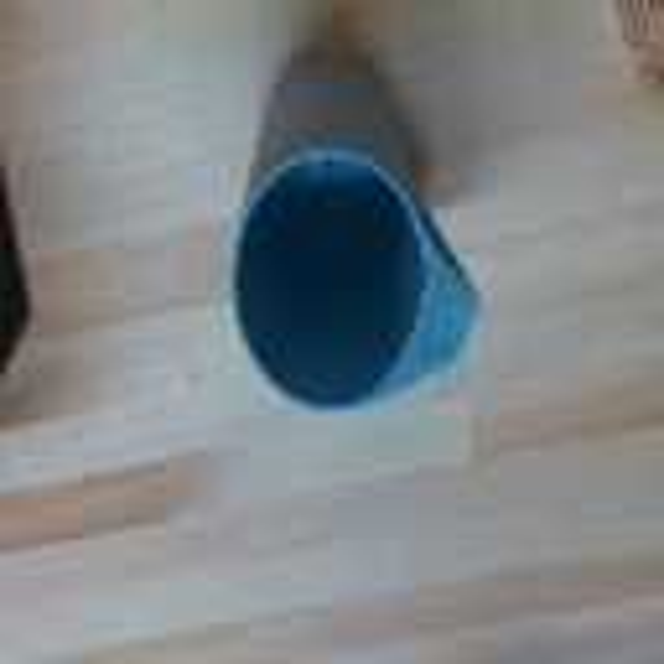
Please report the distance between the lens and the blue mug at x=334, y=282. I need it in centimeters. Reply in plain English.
The camera sees the blue mug at x=334, y=282 at a depth of 34.0 cm.

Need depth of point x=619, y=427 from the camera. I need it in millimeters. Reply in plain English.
Point x=619, y=427 has a depth from the camera of 405 mm.

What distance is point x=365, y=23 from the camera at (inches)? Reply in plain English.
The camera is separated from point x=365, y=23 by 12.7 in.

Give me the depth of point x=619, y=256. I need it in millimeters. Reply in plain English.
From where the picture was taken, point x=619, y=256 is about 365 mm away.

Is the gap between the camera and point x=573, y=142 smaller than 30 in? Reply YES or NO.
YES

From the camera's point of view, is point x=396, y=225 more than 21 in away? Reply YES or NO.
NO

